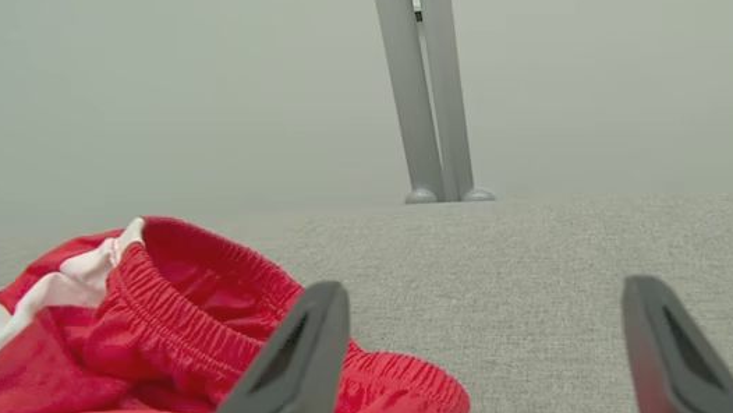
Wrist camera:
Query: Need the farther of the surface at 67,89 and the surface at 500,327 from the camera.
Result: the surface at 67,89
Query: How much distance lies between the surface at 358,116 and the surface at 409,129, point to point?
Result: roughly 0.059 metres
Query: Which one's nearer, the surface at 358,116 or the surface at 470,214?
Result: the surface at 470,214
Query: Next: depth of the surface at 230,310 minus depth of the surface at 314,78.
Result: roughly -0.479 metres
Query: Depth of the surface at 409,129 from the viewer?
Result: roughly 0.784 metres
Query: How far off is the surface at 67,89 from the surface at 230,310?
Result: roughly 0.664 metres
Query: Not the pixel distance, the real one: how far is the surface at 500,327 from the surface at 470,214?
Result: roughly 0.140 metres
